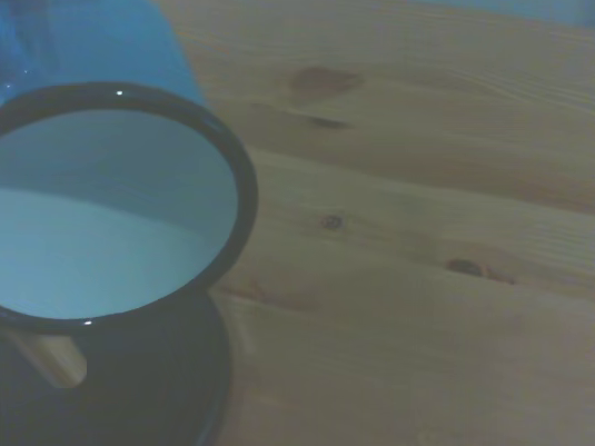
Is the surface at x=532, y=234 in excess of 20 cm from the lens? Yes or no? yes
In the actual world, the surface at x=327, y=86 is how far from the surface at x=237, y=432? About 24.0 cm apart.
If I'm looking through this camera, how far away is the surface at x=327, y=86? Around 46.3 cm.
